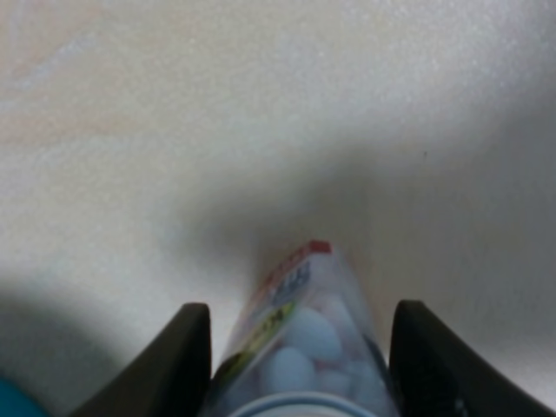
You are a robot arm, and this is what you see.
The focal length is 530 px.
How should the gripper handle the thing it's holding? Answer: Keep a gentle, steady grip so the clear plastic doesn't get crushed or slip out.
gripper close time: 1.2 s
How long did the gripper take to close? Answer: The gripper took 1.2 s to close.
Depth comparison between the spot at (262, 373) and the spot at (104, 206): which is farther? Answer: spot at (104, 206)
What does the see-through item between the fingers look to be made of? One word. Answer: Plastic
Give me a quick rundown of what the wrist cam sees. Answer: Two dark gripper fingers are at the bottom with a clear labelled container between them, and pale rounded pieces show inside it. Below is a light, beige-ish surface with soft shadows. A bit of something teal pokes in at the lower left corner.
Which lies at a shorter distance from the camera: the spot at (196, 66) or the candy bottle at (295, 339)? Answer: candy bottle at (295, 339)
